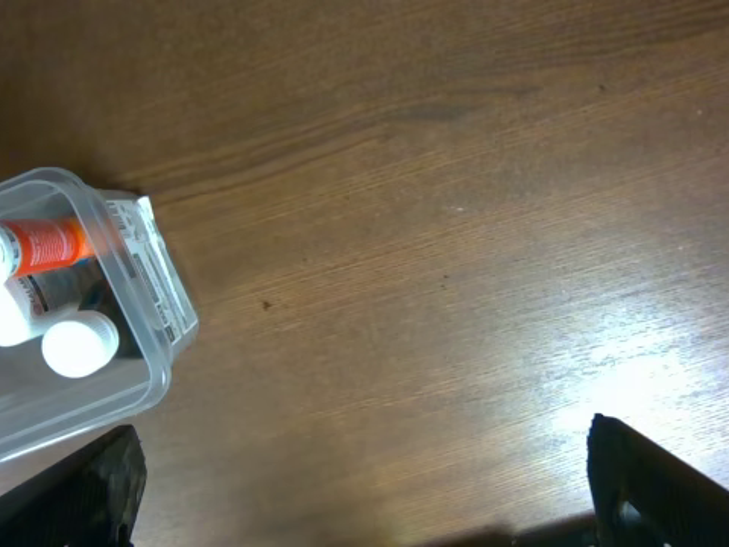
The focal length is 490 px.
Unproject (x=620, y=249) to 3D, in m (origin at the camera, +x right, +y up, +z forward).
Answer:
(0.175, 0.016, 0.344)

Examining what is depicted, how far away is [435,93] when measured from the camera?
325 mm

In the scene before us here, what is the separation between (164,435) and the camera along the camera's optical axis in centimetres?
36.3

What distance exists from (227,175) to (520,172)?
198 millimetres

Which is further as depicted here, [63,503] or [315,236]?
[315,236]

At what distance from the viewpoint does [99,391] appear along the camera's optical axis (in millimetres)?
290

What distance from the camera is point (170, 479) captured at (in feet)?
1.212

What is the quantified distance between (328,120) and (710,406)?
340 millimetres

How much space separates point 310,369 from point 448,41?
242 mm

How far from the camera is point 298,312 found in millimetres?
348

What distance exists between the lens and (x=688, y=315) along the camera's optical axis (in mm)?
353

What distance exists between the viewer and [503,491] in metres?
0.374

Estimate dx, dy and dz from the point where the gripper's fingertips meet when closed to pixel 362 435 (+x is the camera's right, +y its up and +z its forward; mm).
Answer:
(2, -85, 270)

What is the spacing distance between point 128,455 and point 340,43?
29.7 centimetres

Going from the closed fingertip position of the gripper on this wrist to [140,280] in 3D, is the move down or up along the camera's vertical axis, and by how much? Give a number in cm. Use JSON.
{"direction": "up", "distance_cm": 3.1}

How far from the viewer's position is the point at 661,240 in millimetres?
344

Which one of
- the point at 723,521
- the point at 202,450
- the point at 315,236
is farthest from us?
the point at 202,450

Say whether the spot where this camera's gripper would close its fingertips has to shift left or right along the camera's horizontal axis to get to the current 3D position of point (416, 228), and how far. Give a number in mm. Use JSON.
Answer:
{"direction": "right", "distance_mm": 40}

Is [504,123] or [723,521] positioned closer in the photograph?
[723,521]

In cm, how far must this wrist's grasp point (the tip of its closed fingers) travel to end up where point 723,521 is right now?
5.8

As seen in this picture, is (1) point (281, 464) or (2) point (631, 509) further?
(1) point (281, 464)

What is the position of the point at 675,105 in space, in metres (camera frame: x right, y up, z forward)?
(0.204, 0.110, 0.329)

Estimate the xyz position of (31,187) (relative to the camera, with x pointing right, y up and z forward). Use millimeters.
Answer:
(-166, 43, 236)

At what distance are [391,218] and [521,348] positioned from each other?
132mm

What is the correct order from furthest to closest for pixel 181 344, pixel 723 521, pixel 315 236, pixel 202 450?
pixel 202 450
pixel 315 236
pixel 181 344
pixel 723 521

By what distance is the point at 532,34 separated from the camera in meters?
0.320

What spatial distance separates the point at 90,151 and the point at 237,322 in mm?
155
